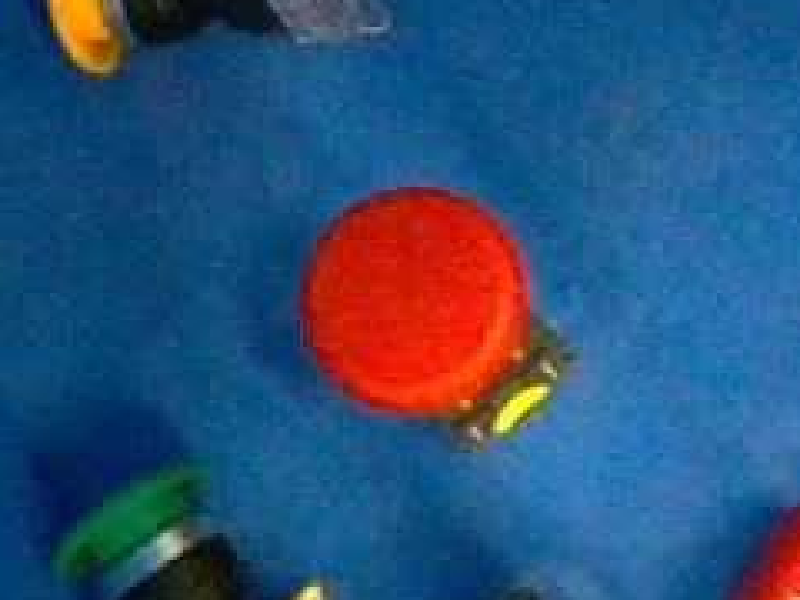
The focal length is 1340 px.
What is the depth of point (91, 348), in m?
0.309
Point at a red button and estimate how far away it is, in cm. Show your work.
Pixel: (415, 291)
Endpoints: (415, 188), (415, 415)
Size in pixels = 415 - 188 = 227 px
True size ~ 3.7 cm
Depth = focal length * true size / size in pixels = 1340 * 3.7 / 227 = 21.8 cm
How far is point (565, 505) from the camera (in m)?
0.267
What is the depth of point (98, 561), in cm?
27.1
